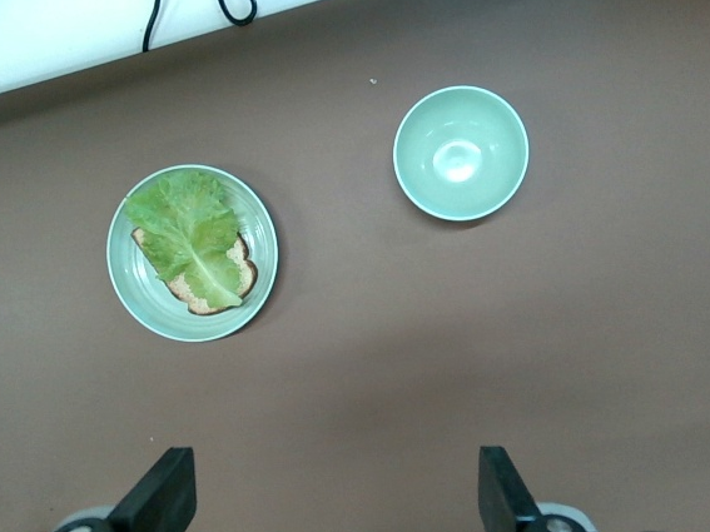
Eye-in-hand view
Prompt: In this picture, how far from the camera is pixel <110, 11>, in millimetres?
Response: 585 mm

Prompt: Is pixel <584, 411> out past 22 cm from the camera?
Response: Yep

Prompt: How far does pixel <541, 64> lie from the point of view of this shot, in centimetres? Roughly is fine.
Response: 53 cm

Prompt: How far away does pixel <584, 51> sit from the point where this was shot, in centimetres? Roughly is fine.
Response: 52 cm

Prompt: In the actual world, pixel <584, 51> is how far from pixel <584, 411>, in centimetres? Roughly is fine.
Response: 40 cm

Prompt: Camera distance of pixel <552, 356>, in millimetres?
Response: 532 mm

